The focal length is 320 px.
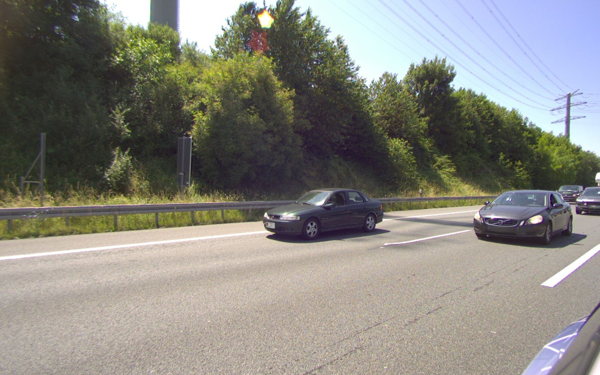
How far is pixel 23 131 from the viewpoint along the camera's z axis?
43.2 feet

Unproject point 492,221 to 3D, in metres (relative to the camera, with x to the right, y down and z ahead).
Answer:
(5.41, 0.91, 9.20)

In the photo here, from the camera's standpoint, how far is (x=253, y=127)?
16522 millimetres

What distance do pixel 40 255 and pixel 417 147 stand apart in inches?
1376

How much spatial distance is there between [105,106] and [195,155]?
6.01 metres

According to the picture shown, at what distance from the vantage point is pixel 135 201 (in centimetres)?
1241

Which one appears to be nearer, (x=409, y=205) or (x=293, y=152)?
(x=293, y=152)

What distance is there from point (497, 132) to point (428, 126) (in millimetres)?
26029

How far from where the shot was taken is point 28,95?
16.3 m

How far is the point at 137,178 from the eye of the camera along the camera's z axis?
15.4 meters

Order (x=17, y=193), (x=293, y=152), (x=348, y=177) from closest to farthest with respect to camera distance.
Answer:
1. (x=17, y=193)
2. (x=293, y=152)
3. (x=348, y=177)

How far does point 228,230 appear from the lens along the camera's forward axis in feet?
34.5

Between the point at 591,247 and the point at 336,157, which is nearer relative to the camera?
the point at 591,247

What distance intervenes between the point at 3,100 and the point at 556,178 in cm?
7510

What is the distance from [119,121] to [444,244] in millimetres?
15020

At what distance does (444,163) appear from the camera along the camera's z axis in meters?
39.0

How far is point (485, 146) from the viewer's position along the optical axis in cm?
5082

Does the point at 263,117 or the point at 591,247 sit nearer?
the point at 591,247

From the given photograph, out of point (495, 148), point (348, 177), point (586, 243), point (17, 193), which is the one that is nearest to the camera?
point (586, 243)

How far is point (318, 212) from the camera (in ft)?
30.1

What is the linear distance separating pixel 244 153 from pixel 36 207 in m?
9.15

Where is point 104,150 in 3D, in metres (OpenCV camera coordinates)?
(-9.01, -1.66, 14.80)

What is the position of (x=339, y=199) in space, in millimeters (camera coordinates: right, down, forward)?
(1251, 369, 10402)
